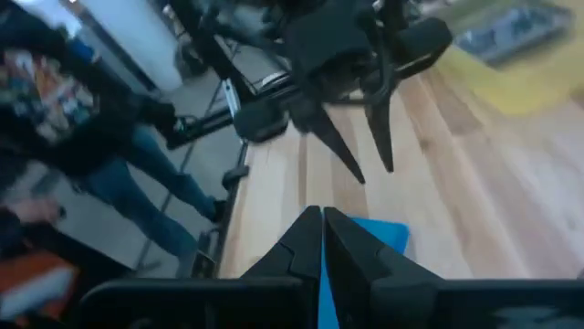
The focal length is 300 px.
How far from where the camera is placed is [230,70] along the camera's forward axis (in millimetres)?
647

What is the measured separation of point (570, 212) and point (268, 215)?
1.164 feet

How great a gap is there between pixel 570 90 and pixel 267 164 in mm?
447

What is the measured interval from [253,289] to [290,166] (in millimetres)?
487

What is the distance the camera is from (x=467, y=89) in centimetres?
45.0

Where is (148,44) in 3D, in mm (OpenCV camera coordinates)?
(-1620, -1370, 3295)

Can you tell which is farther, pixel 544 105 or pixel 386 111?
pixel 544 105

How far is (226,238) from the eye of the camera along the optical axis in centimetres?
47.3

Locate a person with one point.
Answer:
(82, 119)

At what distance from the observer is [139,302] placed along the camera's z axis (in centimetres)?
3.4

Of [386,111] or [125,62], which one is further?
[125,62]

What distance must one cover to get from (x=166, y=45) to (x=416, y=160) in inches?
142.47

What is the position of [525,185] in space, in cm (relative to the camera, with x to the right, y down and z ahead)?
(24.8, 2.1, 31.2)

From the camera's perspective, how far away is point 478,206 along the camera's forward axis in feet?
1.052

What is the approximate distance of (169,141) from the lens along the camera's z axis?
0.804m

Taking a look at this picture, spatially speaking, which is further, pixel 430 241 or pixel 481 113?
pixel 481 113

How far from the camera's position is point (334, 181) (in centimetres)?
44.7

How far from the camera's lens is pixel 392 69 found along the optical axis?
0.775ft
